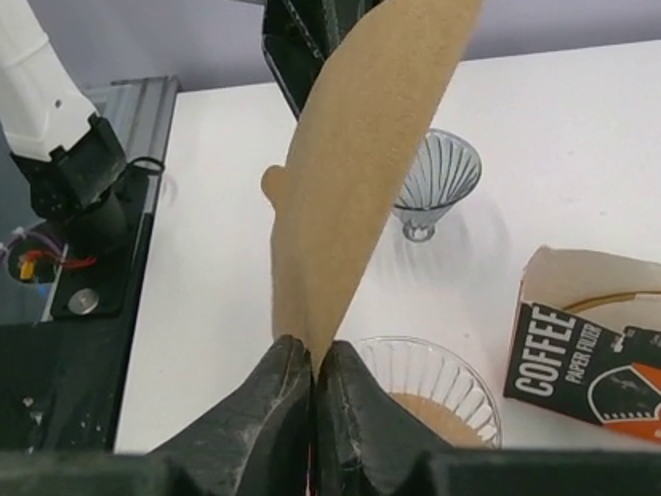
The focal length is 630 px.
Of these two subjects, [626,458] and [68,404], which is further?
[68,404]

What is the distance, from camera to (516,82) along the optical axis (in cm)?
77.6

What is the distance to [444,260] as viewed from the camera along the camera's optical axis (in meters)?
0.60

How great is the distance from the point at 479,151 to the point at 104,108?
1.570ft

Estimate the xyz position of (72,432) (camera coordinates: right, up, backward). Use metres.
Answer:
(-0.215, -0.154, -0.514)

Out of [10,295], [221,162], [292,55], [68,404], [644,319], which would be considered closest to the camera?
[292,55]

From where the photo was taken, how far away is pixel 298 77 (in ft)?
0.66

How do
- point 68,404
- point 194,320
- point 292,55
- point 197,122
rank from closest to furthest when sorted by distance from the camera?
1. point 292,55
2. point 68,404
3. point 194,320
4. point 197,122

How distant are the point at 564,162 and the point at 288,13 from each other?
544mm

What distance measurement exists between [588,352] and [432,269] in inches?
7.76

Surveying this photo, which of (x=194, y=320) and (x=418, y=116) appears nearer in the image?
(x=418, y=116)

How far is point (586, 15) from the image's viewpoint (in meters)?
0.80

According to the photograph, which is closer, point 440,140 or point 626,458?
point 626,458

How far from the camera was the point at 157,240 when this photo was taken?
65.5 centimetres

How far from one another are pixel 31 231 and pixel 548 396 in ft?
1.79

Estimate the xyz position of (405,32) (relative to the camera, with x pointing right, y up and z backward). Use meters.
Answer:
(0.013, 0.037, -0.109)

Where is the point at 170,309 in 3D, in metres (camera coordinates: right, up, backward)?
(-0.152, -0.059, -0.593)

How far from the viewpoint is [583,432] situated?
0.47 m

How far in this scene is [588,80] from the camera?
765 mm

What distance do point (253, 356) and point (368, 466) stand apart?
490 millimetres

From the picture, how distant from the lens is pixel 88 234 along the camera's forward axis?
1.982ft

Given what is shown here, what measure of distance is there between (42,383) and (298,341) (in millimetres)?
496

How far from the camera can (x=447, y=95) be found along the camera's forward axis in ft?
2.53
